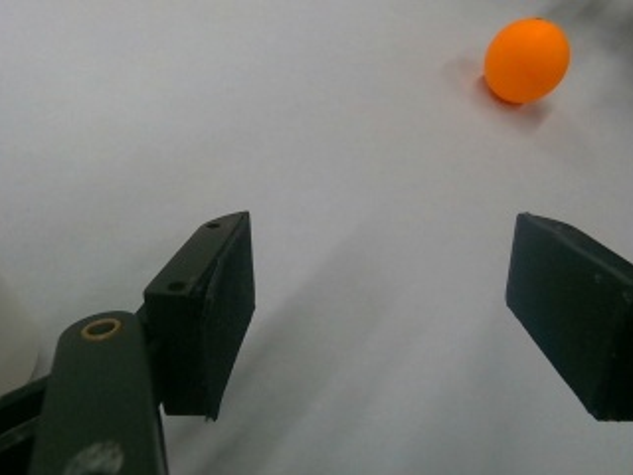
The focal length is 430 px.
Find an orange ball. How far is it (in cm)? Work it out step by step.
Position in the image: (529, 50)
Edge pixels: (498, 33), (553, 87)
Apparent size = sqrt((553 - 498)^2 + (87 - 33)^2) = 77 px
Physical size: about 3.8 cm
Depth = focal length * physical size / apparent size = 430 * 3.8 / 77 = 21.2 cm
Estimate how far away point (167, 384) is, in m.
0.070
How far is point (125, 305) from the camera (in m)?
0.127
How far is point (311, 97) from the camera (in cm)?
19.5
